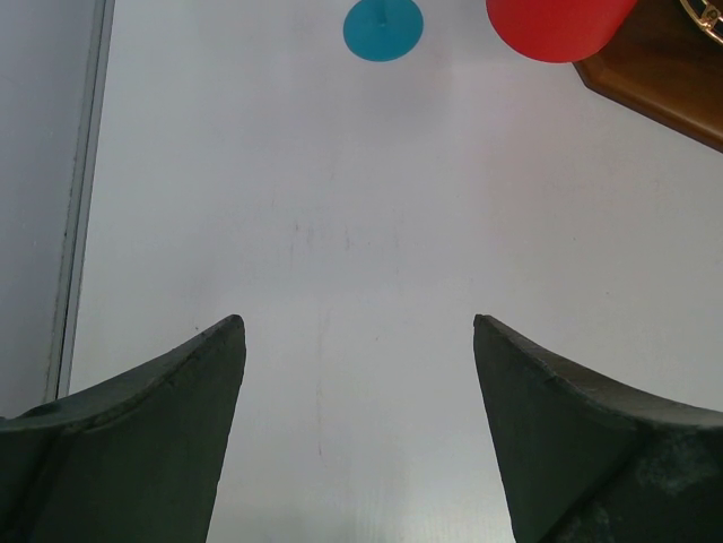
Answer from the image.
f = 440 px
Q1. Which one is deeper in the image, the spot at (348, 481) or the spot at (177, 94)?
A1. spot at (177, 94)

Q2. Which one is deeper in the image, the spot at (423, 170) or the spot at (469, 472)?
A2. spot at (423, 170)

Q3. Which one is deeper in the image, the spot at (67, 59) or the spot at (381, 302)?
A3. spot at (67, 59)

